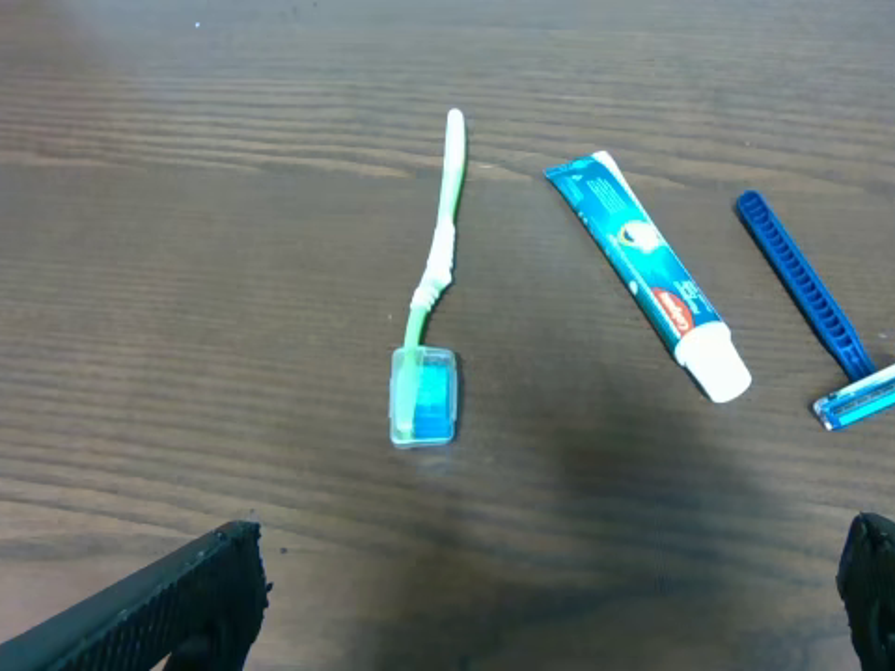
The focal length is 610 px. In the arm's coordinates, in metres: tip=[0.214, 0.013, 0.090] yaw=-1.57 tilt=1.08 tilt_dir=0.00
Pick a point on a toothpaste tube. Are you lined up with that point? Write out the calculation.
Toothpaste tube: pixel (592, 183)
Spot straight below the gripper: (536, 653)
Error right in the picture: about 0.023 m
Error up in the picture: about 0.185 m
Picture right, in the arm's axes = (cos(yaw), sin(yaw)) = (cos(-1.57), sin(-1.57)) = (0.001, -1.000)
Picture up, in the arm's axes = (-sin(yaw), cos(yaw)) = (1.000, 0.001)
Move = error right * picture right + error up * picture up = 0.023 * (0.001, -1.000) + 0.185 * (1.000, 0.001) = (0.185, -0.023) m
New position = tip + move = (0.214, 0.013) + (0.185, -0.023) = (0.399, -0.010) m
Distance to move = sqrt(0.185^2 + (-0.023)^2) = 0.186 m
Lined up (within 0.02 m)? 0.186 >= 0.02, so no
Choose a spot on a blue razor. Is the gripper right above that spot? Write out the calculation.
Blue razor: pixel (884, 388)
Spot straight below the gripper: (536, 653)
Error right in the picture: about 0.123 m
Error up in the picture: about 0.083 m
Picture right, in the arm's axes = (cos(yaw), sin(yaw)) = (cos(-1.57), sin(-1.57)) = (0.001, -1.000)
Picture up, in the arm's axes = (-sin(yaw), cos(yaw)) = (1.000, 0.001)
Move = error right * picture right + error up * picture up = 0.123 * (0.001, -1.000) + 0.083 * (1.000, 0.001) = (0.083, -0.123) m
New position = tip + move = (0.214, 0.013) + (0.083, -0.123) = (0.297, -0.110) m
Distance to move = sqrt(0.083^2 + (-0.123)^2) = 0.148 m
Lined up (within 0.02 m)? 0.148 >= 0.02, so no
